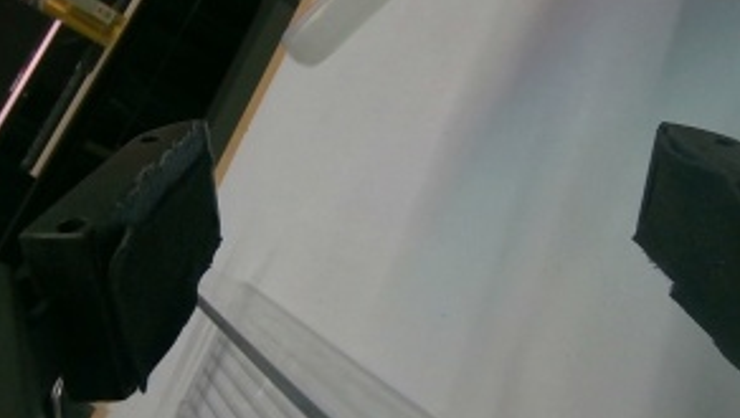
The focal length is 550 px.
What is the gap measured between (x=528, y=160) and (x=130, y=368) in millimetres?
174

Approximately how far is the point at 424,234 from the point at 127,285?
18.1 cm

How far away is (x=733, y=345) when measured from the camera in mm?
78

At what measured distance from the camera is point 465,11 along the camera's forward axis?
0.303 m

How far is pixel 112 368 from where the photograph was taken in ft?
0.251

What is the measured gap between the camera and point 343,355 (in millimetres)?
255

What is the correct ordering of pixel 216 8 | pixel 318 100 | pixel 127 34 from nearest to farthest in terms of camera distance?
pixel 318 100 → pixel 127 34 → pixel 216 8

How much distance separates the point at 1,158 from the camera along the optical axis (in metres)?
1.406

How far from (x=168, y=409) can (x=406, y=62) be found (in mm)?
271

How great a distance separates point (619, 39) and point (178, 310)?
190 mm

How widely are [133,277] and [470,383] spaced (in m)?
0.145

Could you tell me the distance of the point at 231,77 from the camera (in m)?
1.808

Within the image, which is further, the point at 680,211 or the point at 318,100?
the point at 318,100

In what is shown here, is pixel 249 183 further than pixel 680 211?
Yes

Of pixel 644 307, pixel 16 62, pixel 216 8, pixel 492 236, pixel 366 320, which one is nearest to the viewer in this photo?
pixel 644 307

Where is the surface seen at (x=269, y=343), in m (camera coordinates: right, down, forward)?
(-0.054, 0.073, 0.308)

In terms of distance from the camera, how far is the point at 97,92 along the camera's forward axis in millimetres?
1066

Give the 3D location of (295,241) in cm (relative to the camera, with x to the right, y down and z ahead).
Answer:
(-4.5, 2.0, 33.9)

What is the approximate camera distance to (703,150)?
8.3 cm

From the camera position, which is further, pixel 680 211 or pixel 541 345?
pixel 541 345

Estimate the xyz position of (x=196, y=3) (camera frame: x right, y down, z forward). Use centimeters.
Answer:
(-56.3, -66.9, 176.8)

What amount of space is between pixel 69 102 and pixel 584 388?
55.87 inches

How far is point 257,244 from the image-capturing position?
14.98 inches
